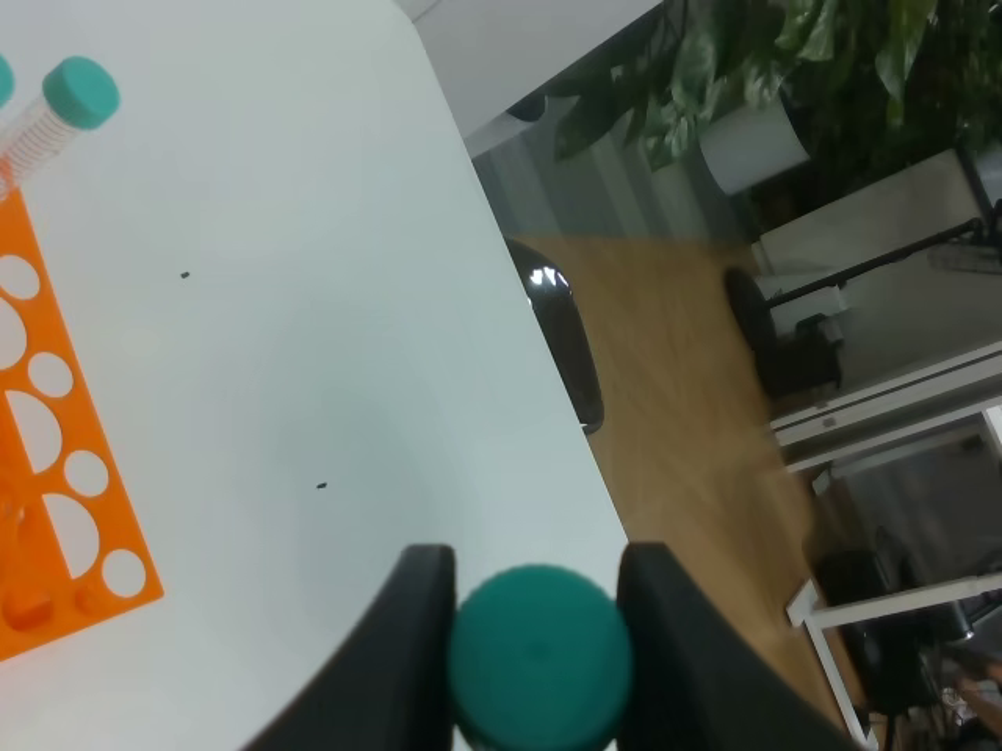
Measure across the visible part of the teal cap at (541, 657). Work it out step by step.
Actual span ≈ 2.0 cm
Endpoints: (448, 657), (631, 657)
Span in pixels = 631 - 448 = 183 px
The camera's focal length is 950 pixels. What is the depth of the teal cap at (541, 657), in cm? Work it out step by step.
Distance from the camera = focal length × actual span / span in pixels = 950 × 2.0 / 183 = 10.4 cm
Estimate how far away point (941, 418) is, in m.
3.98
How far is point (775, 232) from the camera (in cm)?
484.9
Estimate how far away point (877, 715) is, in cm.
387.3
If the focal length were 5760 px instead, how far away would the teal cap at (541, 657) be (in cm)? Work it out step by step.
Distance from the camera = focal length × actual span / span in pixels = 5760 × 2.0 / 183 = 63.0 cm
